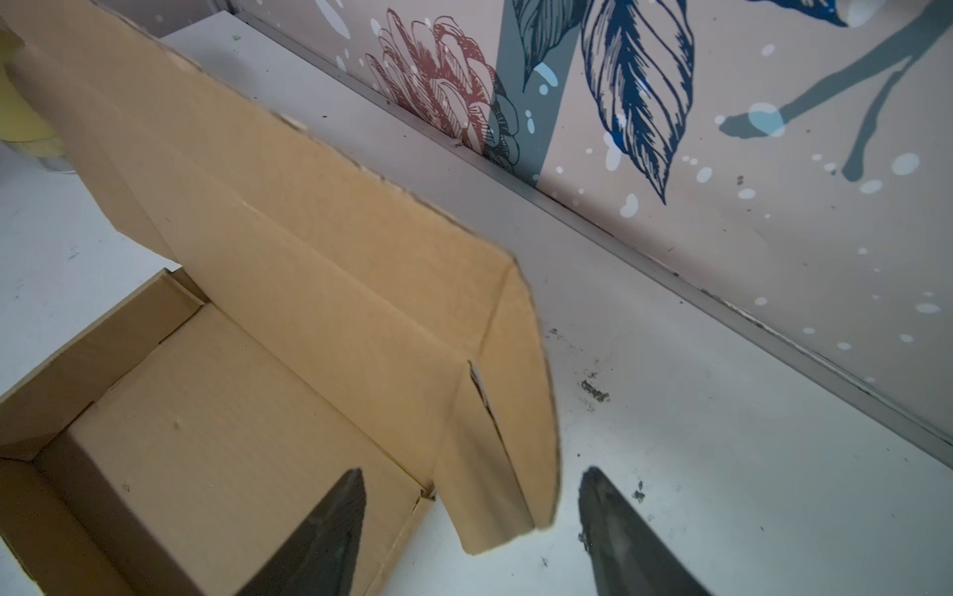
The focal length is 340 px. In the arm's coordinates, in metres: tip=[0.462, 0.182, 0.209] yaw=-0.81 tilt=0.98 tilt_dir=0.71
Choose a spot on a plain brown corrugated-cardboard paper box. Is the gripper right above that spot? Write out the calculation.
Plain brown corrugated-cardboard paper box: at (296, 388)
Where the gripper would land: (453, 489)
Offset right in the picture ~ -0.140 m
Offset up in the picture ~ 0.073 m
Picture right, in the arm's axes = (cos(yaw), sin(yaw)) = (cos(-0.81), sin(-0.81)) = (0.689, -0.724)
Picture up, in the arm's axes = (-sin(yaw), cos(yaw)) = (0.724, 0.689)
Move = offset right * picture right + offset up * picture up = -0.140 * (0.689, -0.724) + 0.073 * (0.724, 0.689) = (-0.044, 0.152) m
New position = tip + move = (0.462, 0.182) + (-0.044, 0.152) = (0.418, 0.334) m
Length of the move = sqrt((-0.044)**2 + 0.152**2) = 0.158 m
Lined up (within 0.02 m)? 0.158 >= 0.02, so no
